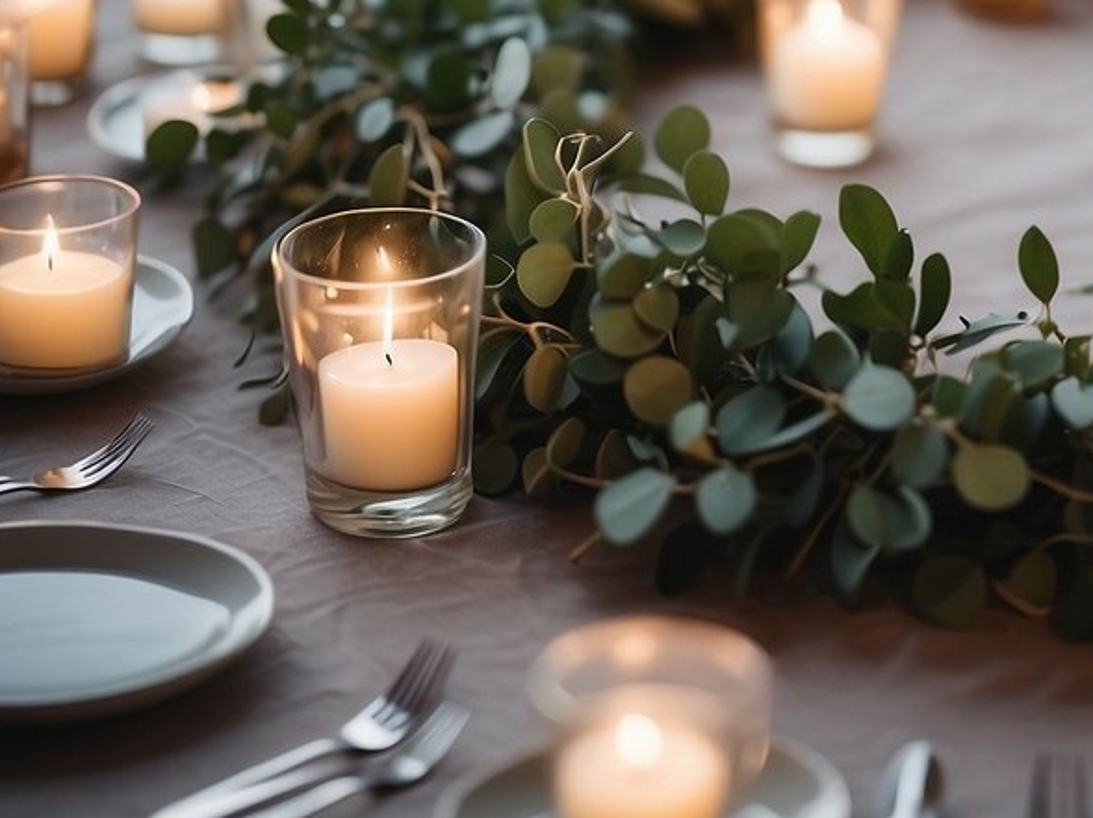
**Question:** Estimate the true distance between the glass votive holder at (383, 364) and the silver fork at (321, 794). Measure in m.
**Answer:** 0.19

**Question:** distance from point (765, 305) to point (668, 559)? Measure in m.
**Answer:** 0.10

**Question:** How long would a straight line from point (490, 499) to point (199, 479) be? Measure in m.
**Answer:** 0.11

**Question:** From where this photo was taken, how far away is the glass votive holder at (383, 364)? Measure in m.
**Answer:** 1.32

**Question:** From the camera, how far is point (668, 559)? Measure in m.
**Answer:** 1.29

